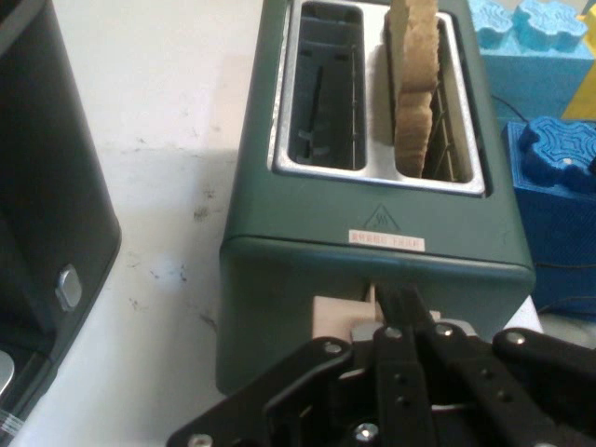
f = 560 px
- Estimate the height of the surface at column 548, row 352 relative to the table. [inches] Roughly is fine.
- 8 inches
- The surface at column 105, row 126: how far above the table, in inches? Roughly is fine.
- 0 inches
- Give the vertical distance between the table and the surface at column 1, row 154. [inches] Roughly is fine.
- 6 inches
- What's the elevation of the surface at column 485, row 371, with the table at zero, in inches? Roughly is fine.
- 9 inches
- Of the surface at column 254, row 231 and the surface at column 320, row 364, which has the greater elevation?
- the surface at column 320, row 364
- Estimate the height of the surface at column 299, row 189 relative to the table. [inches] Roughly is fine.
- 6 inches
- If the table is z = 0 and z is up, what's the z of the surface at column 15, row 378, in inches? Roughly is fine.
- 1 inch
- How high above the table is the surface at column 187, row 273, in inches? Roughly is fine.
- 0 inches
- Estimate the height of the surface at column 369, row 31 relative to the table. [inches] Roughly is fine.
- 6 inches
